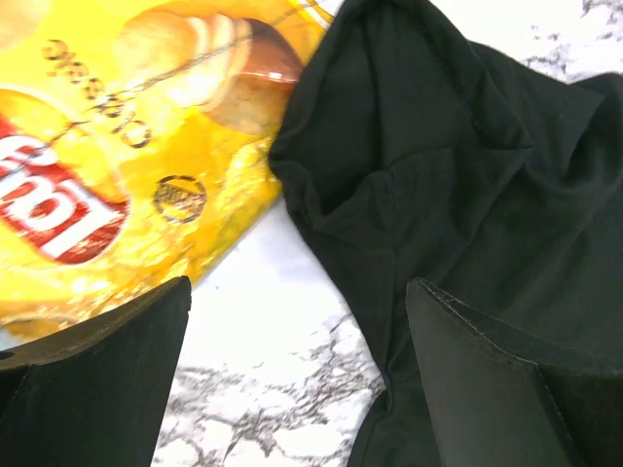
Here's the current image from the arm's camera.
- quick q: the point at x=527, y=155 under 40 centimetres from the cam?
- yes
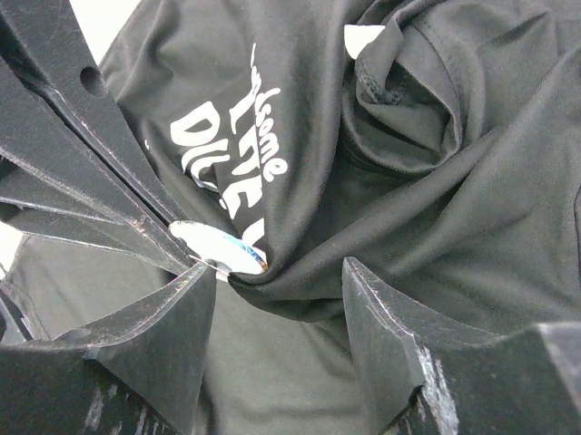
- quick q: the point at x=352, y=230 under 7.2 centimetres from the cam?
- no
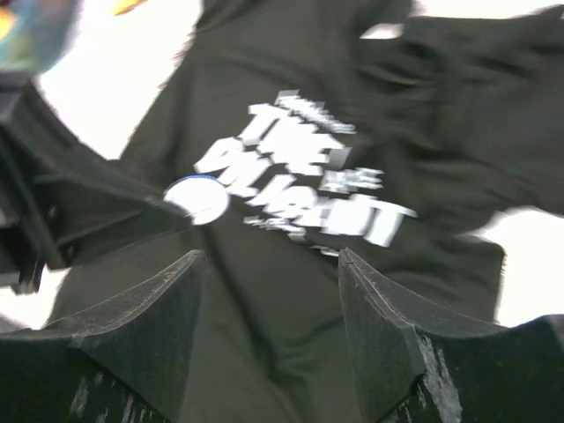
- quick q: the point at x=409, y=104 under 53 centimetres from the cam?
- yes
